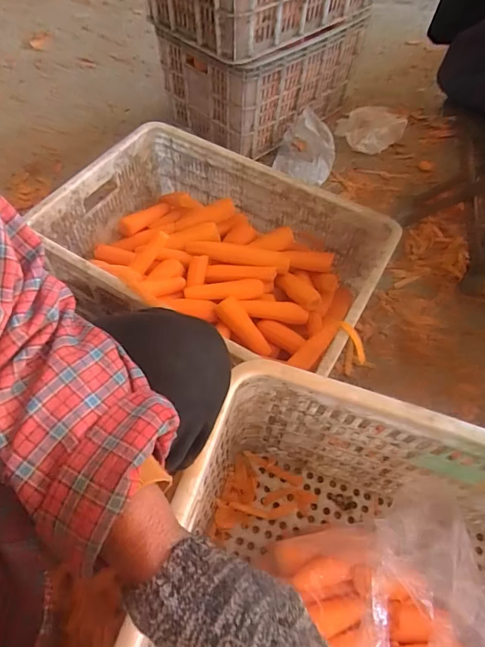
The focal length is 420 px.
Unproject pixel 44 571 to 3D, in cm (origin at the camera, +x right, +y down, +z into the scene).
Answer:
(-14.4, 18.0, 30.8)

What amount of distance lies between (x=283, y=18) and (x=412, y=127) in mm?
500

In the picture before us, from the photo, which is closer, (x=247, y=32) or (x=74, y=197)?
(x=74, y=197)

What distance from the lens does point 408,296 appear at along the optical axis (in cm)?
89.1

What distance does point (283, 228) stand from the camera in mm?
756

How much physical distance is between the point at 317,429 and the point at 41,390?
0.390 metres

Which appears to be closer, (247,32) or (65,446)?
(65,446)

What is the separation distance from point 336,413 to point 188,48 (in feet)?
2.682

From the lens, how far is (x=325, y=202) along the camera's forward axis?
682 millimetres

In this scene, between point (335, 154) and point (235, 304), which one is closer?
point (235, 304)

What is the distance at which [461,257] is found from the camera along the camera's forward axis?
3.071 feet

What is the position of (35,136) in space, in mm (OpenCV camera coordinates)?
(-579, -524, 1165)

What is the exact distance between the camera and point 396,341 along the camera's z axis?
83.8 centimetres

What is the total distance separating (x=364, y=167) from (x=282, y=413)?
77.2 cm

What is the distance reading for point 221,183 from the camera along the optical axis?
774 mm

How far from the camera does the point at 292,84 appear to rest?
95.1cm

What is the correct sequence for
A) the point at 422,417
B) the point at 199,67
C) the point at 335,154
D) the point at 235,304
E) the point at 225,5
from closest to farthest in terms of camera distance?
1. the point at 422,417
2. the point at 235,304
3. the point at 225,5
4. the point at 199,67
5. the point at 335,154

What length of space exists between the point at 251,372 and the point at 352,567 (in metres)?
0.278

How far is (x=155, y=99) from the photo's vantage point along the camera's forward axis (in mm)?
1124

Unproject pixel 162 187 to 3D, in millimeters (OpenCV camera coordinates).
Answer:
(-166, -282, 864)

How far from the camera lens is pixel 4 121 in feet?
4.000

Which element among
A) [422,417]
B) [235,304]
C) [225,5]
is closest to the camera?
[422,417]

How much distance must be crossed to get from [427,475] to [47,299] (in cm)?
50.5
